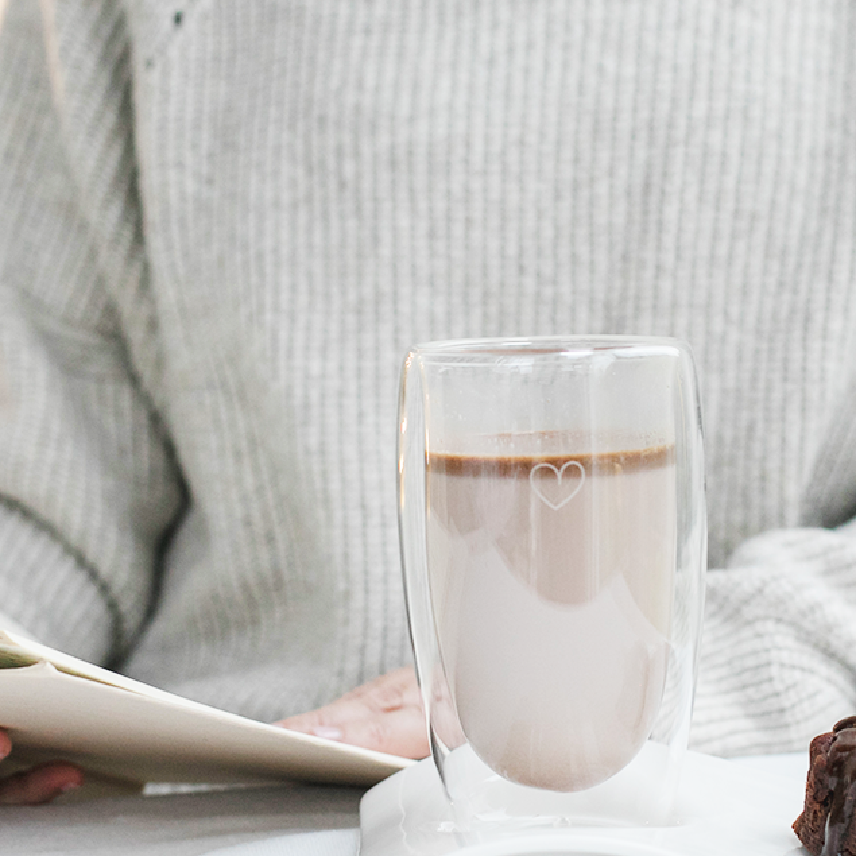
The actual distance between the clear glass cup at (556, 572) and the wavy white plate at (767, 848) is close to 0.10m.
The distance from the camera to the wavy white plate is 0.56m.
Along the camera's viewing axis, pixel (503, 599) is 0.58m out.
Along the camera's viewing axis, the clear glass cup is 0.58m out.
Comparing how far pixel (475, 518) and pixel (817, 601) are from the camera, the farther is pixel (817, 601).
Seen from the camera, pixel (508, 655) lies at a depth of 0.58m.
